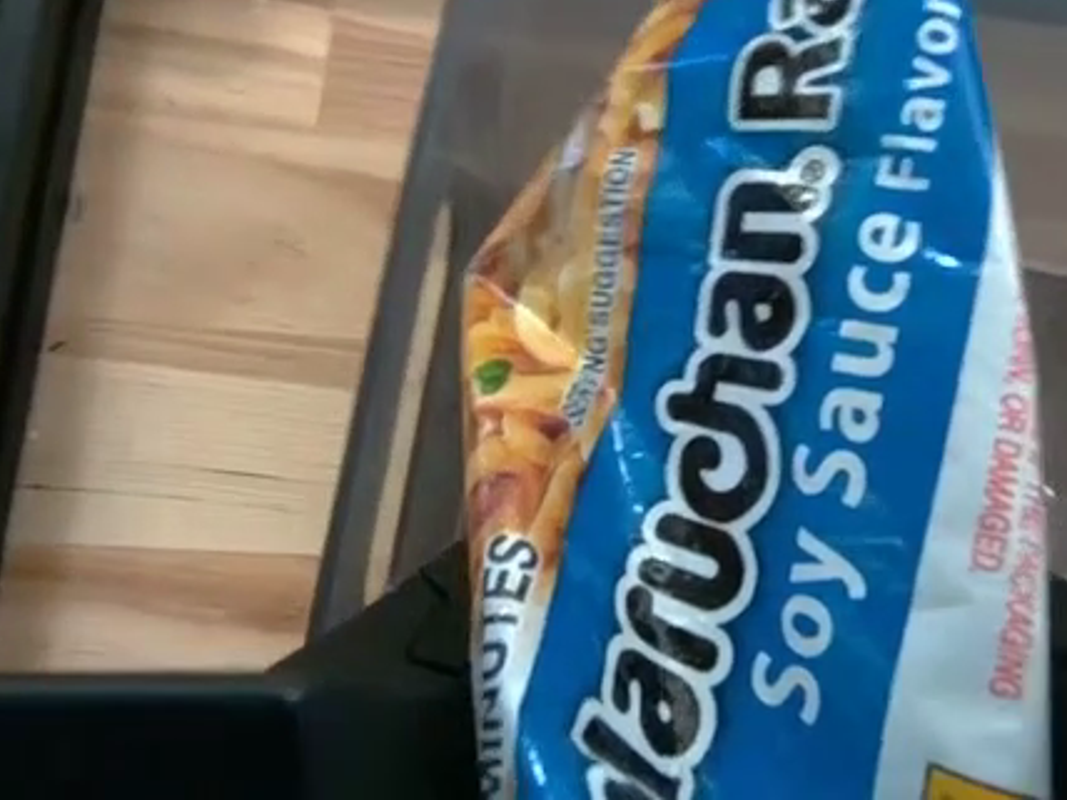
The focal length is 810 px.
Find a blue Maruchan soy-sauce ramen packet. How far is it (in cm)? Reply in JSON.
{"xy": [774, 352], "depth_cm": 5.9}
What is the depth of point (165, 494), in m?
0.156
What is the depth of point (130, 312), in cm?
16.1
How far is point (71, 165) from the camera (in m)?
0.163
